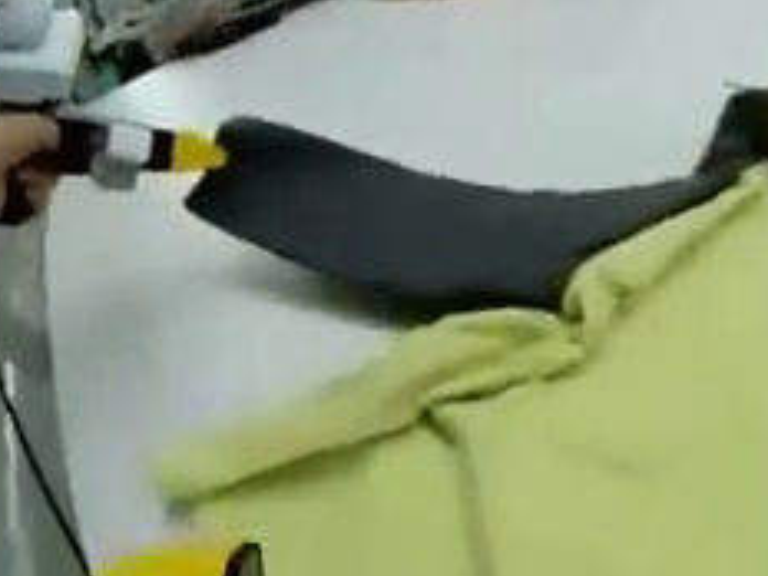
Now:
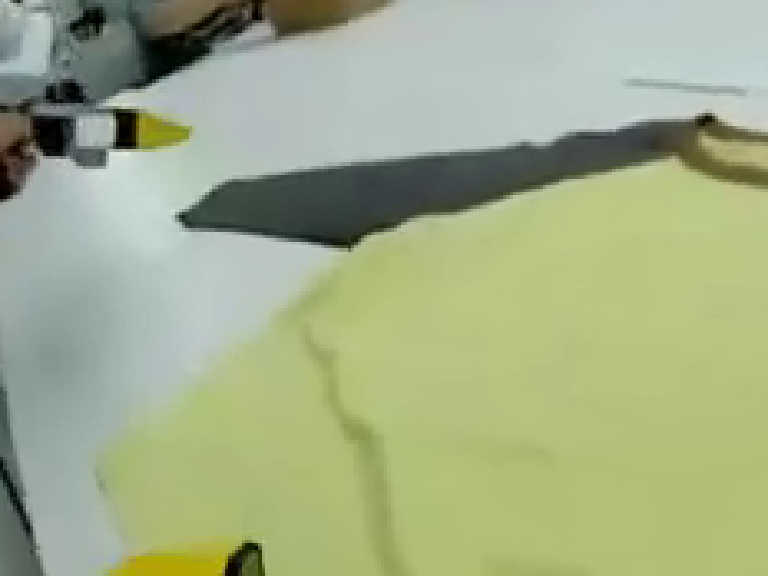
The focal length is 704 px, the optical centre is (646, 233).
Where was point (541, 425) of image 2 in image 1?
[645, 440]
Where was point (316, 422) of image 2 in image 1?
[397, 417]
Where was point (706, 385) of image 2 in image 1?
out of view
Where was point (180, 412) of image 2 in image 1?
[245, 393]
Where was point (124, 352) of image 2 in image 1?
[184, 323]
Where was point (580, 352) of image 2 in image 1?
[686, 366]
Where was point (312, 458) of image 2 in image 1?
[392, 456]
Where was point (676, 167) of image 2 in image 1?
out of view
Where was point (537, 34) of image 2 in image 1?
[624, 30]
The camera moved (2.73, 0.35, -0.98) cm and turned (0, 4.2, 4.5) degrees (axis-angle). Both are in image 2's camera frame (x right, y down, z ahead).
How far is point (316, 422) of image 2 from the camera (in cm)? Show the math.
Match in image 1: (397, 417)
Lens distortion: too large to triangulate
Estimated depth ≈ 28.0 cm
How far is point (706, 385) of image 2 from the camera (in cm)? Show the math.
Match in image 1: out of view, so can't triangulate
Estimated depth ≈ 26.1 cm
